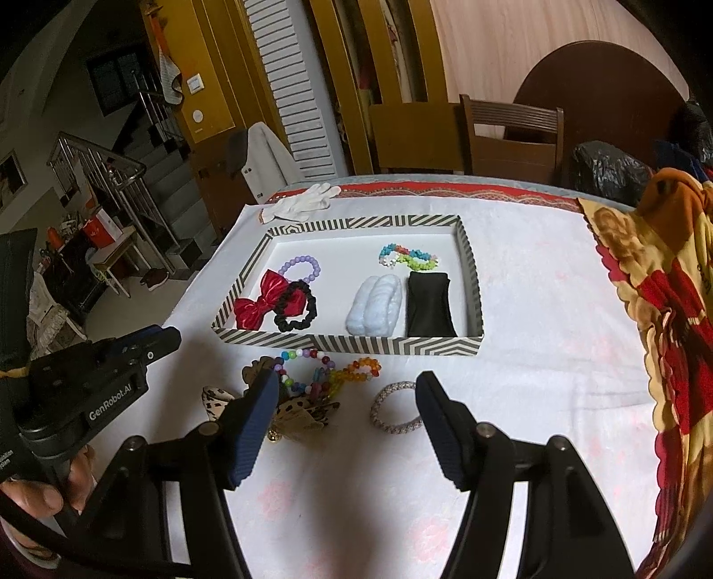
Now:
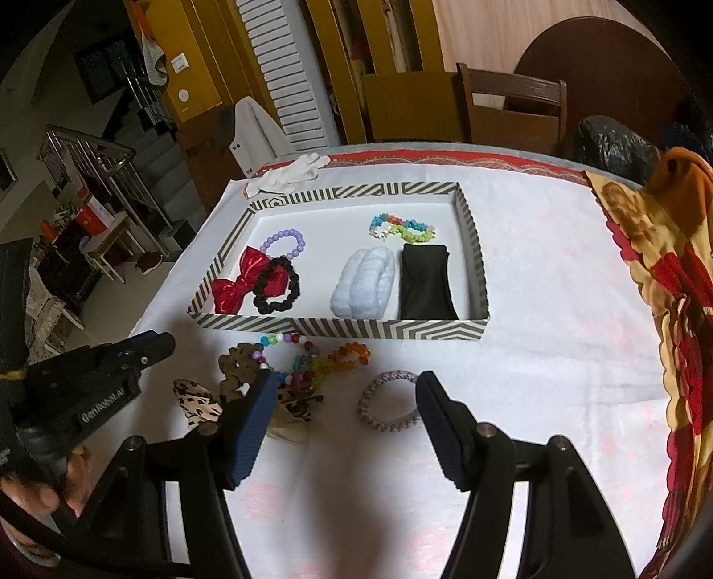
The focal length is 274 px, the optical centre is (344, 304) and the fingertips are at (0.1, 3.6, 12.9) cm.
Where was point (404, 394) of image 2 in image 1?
[410, 401]
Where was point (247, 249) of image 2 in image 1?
[268, 272]
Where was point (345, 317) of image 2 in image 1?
[359, 335]
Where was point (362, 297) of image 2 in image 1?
[373, 318]
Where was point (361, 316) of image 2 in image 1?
[373, 334]
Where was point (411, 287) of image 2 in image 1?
[415, 309]
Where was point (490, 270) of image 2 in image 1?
[485, 295]
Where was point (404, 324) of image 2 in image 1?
[410, 341]
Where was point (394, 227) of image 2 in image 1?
[401, 256]
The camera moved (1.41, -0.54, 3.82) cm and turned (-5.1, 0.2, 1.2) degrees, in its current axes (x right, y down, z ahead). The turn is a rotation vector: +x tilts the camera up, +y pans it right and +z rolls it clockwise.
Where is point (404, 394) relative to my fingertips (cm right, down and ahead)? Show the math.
In image 1: (410, 401)
Lens distortion: too large to triangulate
Estimated depth ~ 22.3 cm
Right of the camera ~ 5.2 cm
Down from the camera ~ 7.7 cm
Offset = (right, down, depth) - fingertips = (5.2, 7.7, 22.3) - (0.1, 3.6, 12.9) = (5.1, 4.1, 9.4) cm
Between the fingers? no
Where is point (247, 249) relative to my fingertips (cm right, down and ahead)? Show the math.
In image 1: (268, 272)
Lens distortion: too large to triangulate
Estimated depth ~ 33.6 cm
Right of the camera ~ -12.6 cm
Down from the camera ~ -7.2 cm
Offset = (right, down, depth) - fingertips = (-12.6, -7.2, 33.6) - (0.1, 3.6, 12.9) = (-12.7, -10.8, 20.7) cm
Between the fingers? no
